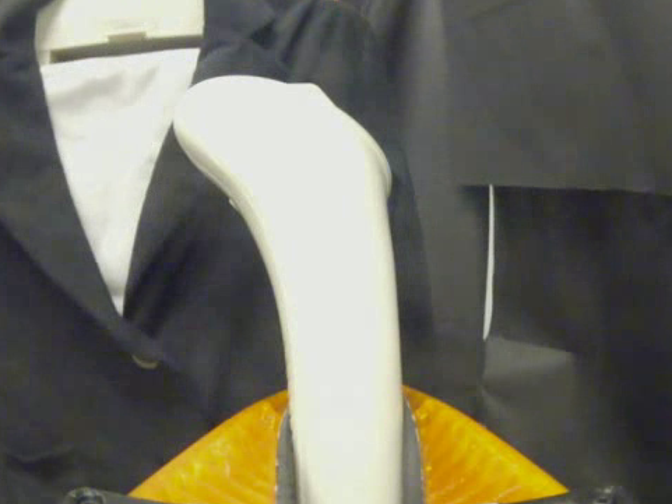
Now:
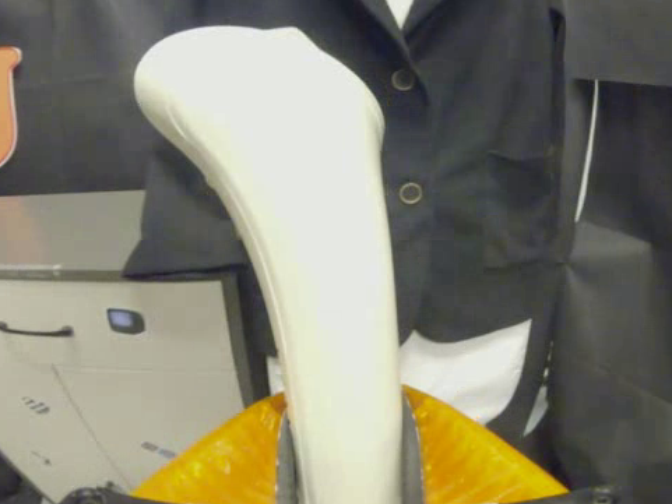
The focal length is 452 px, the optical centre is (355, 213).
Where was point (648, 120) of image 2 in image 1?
[557, 226]
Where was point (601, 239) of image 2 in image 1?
[516, 354]
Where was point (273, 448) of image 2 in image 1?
on the gripper
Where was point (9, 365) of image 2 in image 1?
out of view
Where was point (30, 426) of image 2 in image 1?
out of view
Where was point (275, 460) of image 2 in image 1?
on the gripper
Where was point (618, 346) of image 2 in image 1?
[551, 463]
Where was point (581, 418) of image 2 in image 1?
out of view
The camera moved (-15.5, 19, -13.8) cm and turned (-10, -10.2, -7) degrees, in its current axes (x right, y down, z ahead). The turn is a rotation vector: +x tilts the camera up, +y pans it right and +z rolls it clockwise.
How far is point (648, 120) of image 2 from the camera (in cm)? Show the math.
In image 1: (557, 226)
Lens distortion: too large to triangulate
Estimated depth ≈ 84.1 cm
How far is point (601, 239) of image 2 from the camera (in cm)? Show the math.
In image 1: (516, 354)
Lens distortion: too large to triangulate
Estimated depth ≈ 104.5 cm
